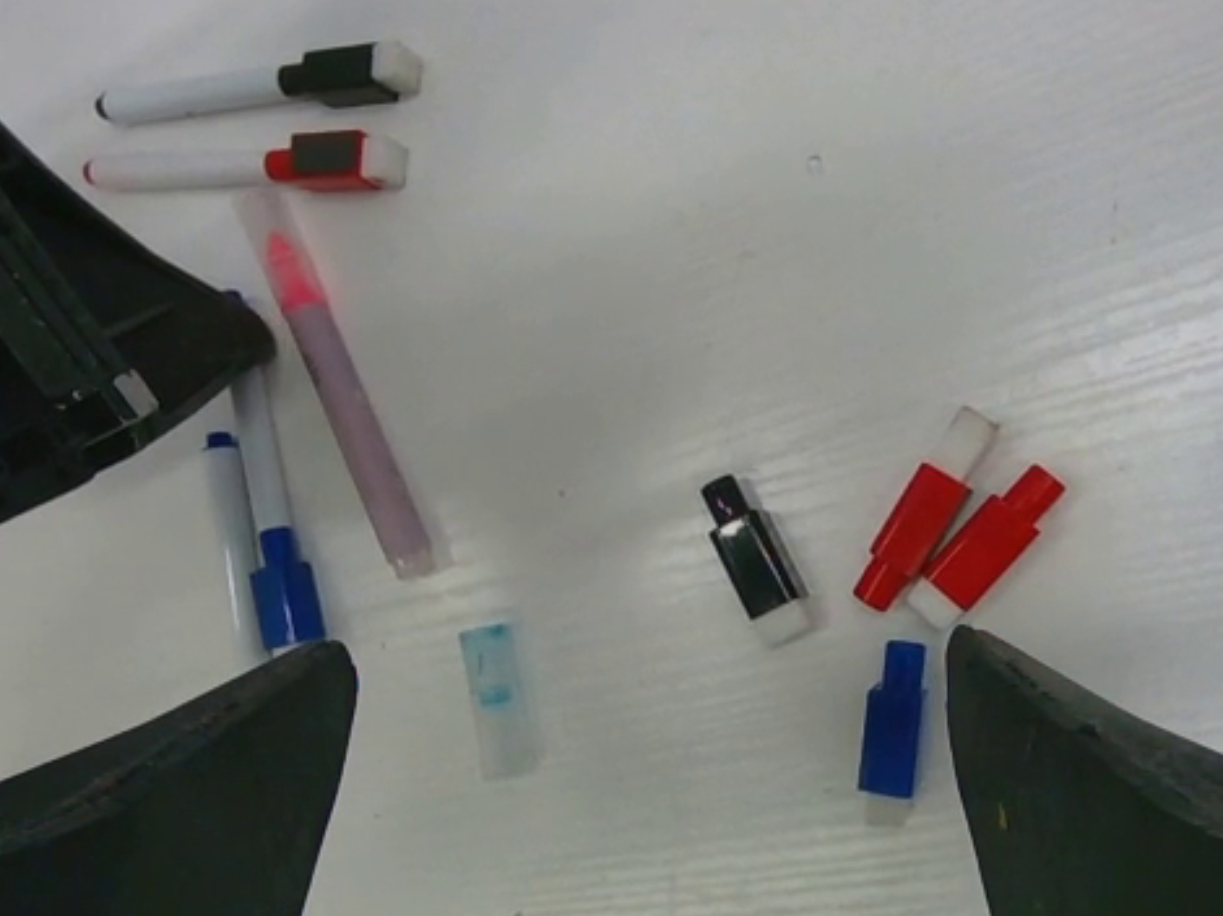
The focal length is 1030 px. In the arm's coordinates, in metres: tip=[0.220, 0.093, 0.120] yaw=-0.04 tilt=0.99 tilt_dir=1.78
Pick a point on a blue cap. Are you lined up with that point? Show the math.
Blue cap: at (899, 698)
Spot straight below the gripper: (811, 639)
Error right in the image ≈ 0.022 m
Error up in the image ≈ -0.012 m
Image right, in the arm's axes = (cos(yaw), sin(yaw)) = (cos(-0.04), sin(-0.04)) = (0.999, -0.040)
Image up, in the arm's axes = (-sin(yaw), cos(yaw)) = (0.040, 0.999)
Move = error right × image right + error up × image up = 0.022 × (0.999, -0.040) + (-0.012) × (0.040, 0.999) = (0.021, -0.013) m
Target = tip + move = (0.220, 0.093) + (0.021, -0.013) = (0.241, 0.080) m
Distance to move = √(0.021² + (-0.013)²) = 0.025 m
Lined up (within 0.02 m)? 0.025 ≥ 0.02, so no
